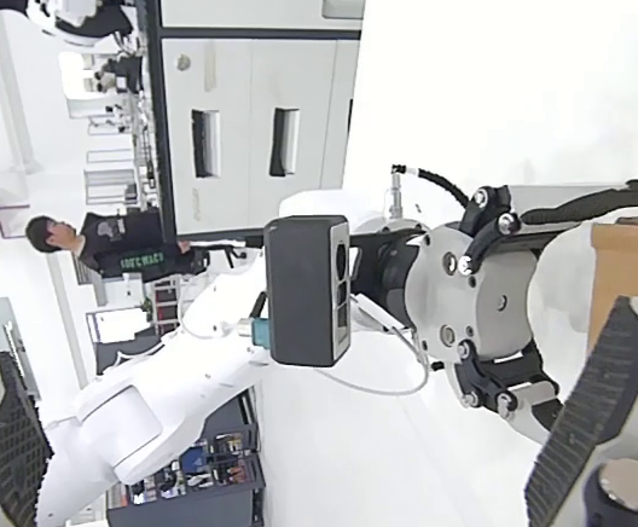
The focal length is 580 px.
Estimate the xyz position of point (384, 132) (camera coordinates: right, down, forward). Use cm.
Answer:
(6.4, -13.5, 62.1)

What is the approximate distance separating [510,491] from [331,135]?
27.28 inches

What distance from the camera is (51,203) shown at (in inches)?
249.80

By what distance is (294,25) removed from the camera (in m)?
0.882

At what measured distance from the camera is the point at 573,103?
0.361 metres

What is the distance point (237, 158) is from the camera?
984 millimetres

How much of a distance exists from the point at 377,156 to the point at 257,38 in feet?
1.160

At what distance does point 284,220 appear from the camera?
0.260m

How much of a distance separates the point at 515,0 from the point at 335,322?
286mm

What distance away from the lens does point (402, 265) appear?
33.0 centimetres

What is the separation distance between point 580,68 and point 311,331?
9.42 inches

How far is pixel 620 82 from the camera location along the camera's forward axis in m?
0.325

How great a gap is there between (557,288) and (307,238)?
0.700 feet

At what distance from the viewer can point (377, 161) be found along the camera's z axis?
2.111 ft

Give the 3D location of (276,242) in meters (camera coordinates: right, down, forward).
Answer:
(-0.021, -0.008, 0.258)

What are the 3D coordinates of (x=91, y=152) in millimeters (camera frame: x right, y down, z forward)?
(-2313, -1081, 5909)

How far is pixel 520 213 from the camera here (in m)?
0.257

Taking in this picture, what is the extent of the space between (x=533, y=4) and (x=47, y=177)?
663.1 centimetres
